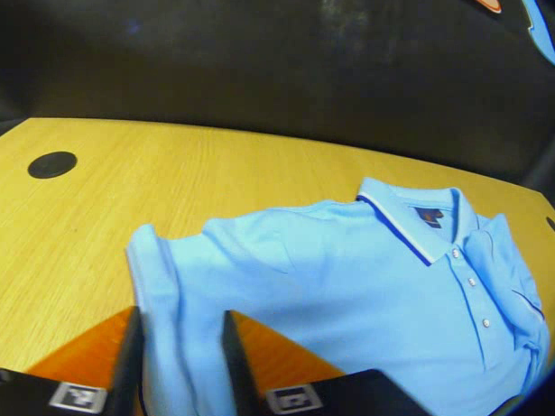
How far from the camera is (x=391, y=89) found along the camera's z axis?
1.032 ft

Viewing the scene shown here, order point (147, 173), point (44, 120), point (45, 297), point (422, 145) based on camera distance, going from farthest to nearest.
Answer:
1. point (422, 145)
2. point (44, 120)
3. point (147, 173)
4. point (45, 297)

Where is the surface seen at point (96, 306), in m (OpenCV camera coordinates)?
(-0.094, 0.064, 0.126)

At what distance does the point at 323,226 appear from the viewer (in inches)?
8.62

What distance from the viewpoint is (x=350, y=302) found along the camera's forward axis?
0.170 m

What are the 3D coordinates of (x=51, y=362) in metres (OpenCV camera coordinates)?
(-0.072, 0.065, 0.064)

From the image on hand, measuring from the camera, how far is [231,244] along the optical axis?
0.608 feet

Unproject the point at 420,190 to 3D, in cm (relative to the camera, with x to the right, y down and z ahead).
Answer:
(16.5, -1.9, 30.0)

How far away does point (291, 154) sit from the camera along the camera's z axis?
30.9cm

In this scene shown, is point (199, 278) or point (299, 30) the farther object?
point (299, 30)

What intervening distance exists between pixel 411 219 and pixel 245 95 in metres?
0.226

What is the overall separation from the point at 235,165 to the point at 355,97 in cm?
17.9

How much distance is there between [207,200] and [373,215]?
145 millimetres

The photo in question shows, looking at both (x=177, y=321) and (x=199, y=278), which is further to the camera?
(x=199, y=278)

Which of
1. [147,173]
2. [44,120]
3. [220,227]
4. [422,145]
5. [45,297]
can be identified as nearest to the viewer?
[45,297]

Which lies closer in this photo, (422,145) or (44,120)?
(44,120)

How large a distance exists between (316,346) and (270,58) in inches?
11.52

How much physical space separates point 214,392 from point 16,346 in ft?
0.350

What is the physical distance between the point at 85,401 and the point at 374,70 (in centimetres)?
38.2

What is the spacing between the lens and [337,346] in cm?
14.3

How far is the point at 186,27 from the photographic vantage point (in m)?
0.227

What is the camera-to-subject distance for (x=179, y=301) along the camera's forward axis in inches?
5.60

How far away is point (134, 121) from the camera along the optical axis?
301mm
